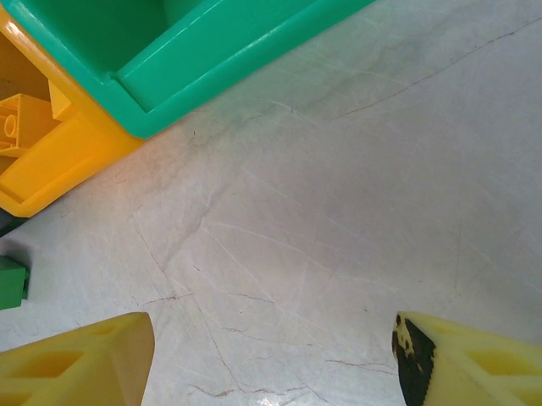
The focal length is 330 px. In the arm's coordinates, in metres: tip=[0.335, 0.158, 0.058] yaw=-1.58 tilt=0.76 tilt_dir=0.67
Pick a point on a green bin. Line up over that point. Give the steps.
Green bin: pixel (212, 52)
Where the gripper would land: (332, 302)
Offset right in the image: about -0.028 m
Offset up in the image: about 0.094 m
Image right, in the arm's axes = (cos(yaw), sin(yaw)) = (cos(-1.58), sin(-1.58)) = (-0.009, -1.000)
Image up, in the arm's axes = (-sin(yaw), cos(yaw)) = (1.000, -0.009)
Move = offset right * image right + offset up * image up = -0.028 * (-0.009, -1.000) + 0.094 * (1.000, -0.009) = (0.094, 0.027) m
Goal = tip + move = (0.335, 0.158) + (0.094, 0.027) = (0.429, 0.185) m
Distance to move = sqrt(0.094^2 + 0.027^2) = 0.098 m
Already lined up (within 0.02 m)? 0.098 >= 0.02, so no
